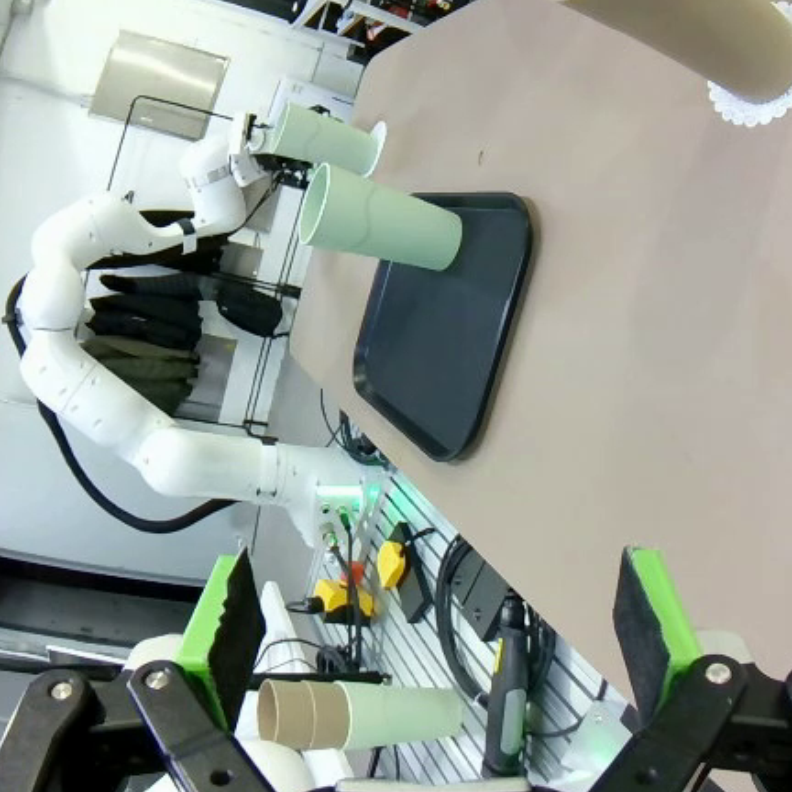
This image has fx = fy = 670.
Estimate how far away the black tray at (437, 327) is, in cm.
71.3
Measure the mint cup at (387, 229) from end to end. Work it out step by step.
Real size ≈ 17.5 cm
Edge pixels: (303, 198), (456, 255)
Size in pixels = √((456 − 303)² + (255 − 198)²) = 163 px
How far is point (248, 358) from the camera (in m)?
4.600
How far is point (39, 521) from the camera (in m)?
4.272
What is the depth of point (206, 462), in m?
1.009
